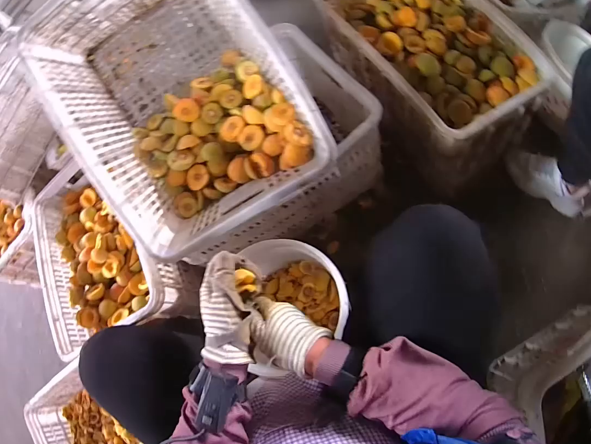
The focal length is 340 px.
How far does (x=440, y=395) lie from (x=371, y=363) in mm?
88

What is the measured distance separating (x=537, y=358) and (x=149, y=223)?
827mm

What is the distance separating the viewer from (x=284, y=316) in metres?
0.392

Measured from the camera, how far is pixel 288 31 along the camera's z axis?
664 mm

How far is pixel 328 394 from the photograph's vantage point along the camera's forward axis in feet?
1.321

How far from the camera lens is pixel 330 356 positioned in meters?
0.360

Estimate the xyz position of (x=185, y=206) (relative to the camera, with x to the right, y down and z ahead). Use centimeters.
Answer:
(-23.7, -3.6, 70.0)

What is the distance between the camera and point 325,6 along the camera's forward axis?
0.663 metres

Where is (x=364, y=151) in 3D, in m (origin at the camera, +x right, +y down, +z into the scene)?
(0.147, -0.145, 0.677)

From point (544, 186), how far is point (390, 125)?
43.6 centimetres

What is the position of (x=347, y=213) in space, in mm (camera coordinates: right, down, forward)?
(135, -24, 868)

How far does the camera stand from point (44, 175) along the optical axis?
939 mm

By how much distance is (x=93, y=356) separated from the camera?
414 millimetres

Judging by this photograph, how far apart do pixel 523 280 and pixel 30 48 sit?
116.0 cm

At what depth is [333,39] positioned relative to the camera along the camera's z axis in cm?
78.6

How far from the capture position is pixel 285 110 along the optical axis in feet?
1.864
